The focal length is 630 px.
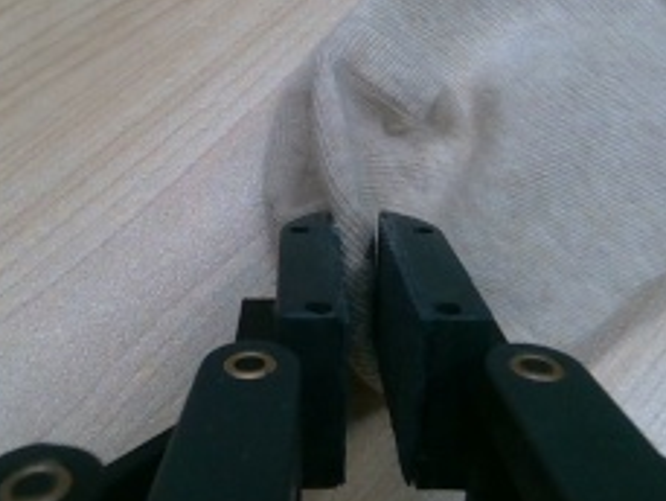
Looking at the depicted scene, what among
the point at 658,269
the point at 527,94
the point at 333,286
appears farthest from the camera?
the point at 527,94

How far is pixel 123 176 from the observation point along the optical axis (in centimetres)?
12.6

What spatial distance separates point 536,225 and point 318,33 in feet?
0.227

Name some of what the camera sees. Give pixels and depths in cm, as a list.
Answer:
- beige sock (580, 100): 12.9 cm

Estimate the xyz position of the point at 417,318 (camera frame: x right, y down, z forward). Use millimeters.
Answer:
(10, 8, 78)

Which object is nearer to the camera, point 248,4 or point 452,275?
point 452,275

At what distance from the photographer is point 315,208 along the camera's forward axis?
11.2cm

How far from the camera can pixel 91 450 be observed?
10.5cm

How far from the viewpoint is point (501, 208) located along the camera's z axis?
115mm

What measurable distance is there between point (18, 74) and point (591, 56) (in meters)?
0.125

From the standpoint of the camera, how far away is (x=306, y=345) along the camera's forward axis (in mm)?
75

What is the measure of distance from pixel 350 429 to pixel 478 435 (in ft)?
0.079

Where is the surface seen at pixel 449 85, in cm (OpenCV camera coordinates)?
(2.4, -3.4, 13.0)

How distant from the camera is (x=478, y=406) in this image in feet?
0.243

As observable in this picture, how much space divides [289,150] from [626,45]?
0.080 m

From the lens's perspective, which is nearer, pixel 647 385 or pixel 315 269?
pixel 315 269

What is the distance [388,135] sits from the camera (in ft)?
0.402

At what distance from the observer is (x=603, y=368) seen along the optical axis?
0.105 meters
